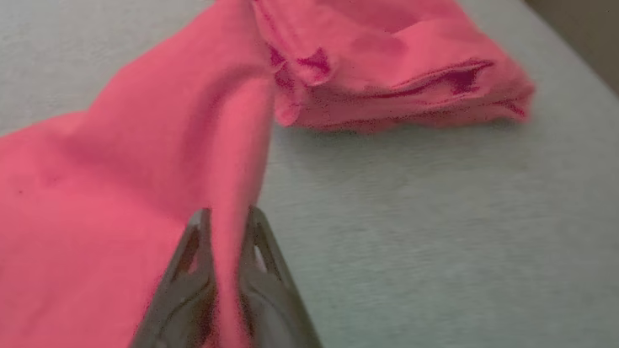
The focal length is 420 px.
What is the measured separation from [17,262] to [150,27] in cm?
18.2

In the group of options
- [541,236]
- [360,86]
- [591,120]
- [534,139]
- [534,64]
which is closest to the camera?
[360,86]

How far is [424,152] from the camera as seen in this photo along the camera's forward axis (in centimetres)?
23.6

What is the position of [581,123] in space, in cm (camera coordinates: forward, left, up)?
(27.8, -15.7, 2.9)

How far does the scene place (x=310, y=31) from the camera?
21.1 cm

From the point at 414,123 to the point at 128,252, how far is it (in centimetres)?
16.8

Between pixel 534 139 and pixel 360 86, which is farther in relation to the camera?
pixel 534 139

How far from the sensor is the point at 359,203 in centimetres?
21.1

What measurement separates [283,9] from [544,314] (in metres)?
0.184

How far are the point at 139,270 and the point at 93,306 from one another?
0.070 feet

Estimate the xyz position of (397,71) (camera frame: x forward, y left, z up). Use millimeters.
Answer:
(217, -41, 50)

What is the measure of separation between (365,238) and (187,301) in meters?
0.137

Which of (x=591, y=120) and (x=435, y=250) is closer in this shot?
(x=435, y=250)

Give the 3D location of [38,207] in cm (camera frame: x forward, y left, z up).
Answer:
(15.8, 11.5, -1.4)

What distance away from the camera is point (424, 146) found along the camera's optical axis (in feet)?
0.783

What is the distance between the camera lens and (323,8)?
0.223 meters

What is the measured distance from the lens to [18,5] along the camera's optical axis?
0.888 feet

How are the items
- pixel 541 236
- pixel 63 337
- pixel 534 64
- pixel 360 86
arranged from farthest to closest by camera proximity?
pixel 534 64
pixel 541 236
pixel 360 86
pixel 63 337

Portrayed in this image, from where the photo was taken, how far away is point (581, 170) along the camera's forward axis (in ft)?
0.830

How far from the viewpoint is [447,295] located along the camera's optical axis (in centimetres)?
19.3

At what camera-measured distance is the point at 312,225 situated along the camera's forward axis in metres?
0.200

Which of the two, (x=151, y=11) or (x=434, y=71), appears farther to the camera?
(x=151, y=11)

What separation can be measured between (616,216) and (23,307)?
0.917 feet
